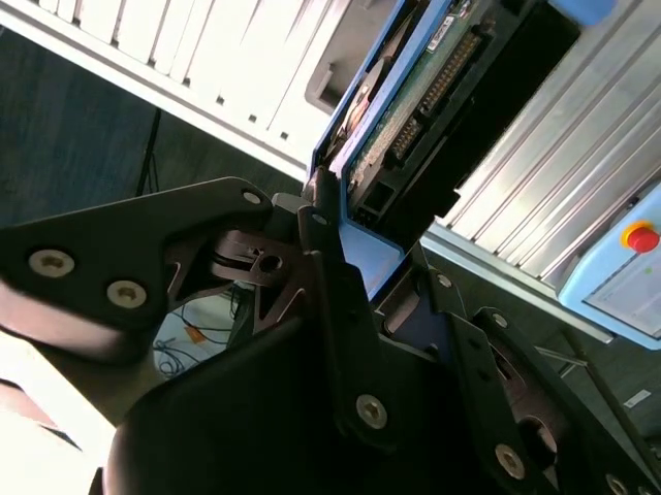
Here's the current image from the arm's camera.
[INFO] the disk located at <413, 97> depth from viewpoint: 12.6 cm
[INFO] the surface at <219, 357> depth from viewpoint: 7.1 cm
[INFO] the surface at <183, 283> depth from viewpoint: 10.0 cm
